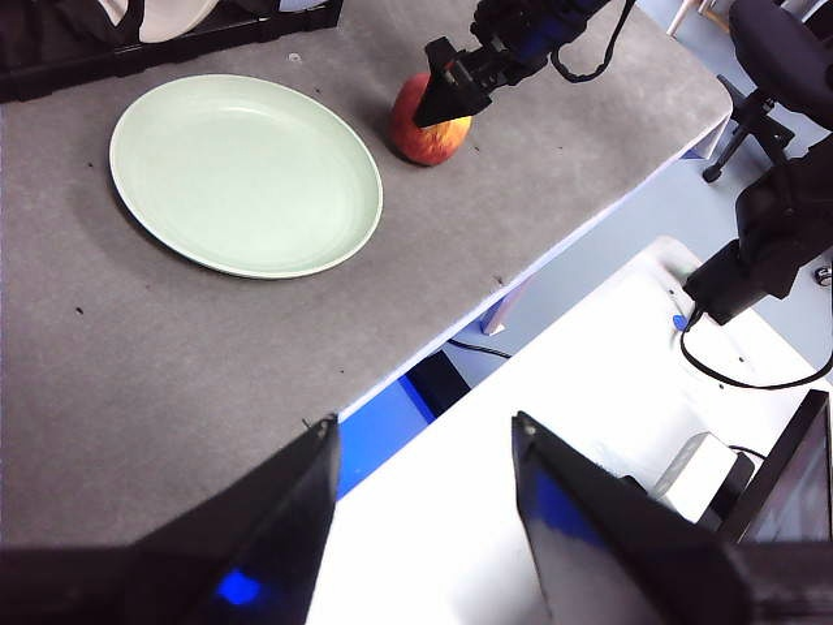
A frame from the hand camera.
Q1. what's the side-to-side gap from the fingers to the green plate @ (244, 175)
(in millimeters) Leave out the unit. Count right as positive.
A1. -144

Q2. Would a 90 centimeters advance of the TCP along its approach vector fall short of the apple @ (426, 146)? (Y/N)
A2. N

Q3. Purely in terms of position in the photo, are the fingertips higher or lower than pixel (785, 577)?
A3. higher

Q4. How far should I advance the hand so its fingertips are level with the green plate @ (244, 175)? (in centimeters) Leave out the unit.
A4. 36.4

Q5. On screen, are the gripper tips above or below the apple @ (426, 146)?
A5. below

